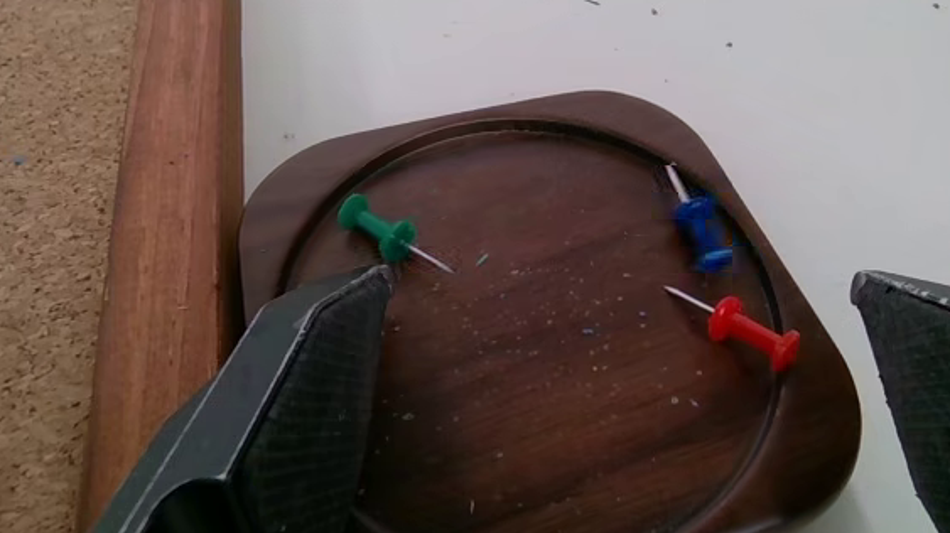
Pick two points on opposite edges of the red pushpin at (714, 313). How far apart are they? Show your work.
Physical size ~ 2.5 cm
Endpoints: (663, 288), (794, 353)
Apparent size = sqrt((794 - 663)**2 + (353 - 288)**2) = 146 px
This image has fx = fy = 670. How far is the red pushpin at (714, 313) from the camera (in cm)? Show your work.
Depth = focal length * physical size / apparent size = 670 * 2.5 / 146 = 11.5 cm
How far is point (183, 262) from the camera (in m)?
0.112
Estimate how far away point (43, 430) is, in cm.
9.7
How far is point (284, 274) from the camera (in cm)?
11.6
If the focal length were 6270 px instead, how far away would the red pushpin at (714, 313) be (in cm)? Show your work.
Depth = focal length * physical size / apparent size = 6270 * 2.5 / 146 = 107.4 cm
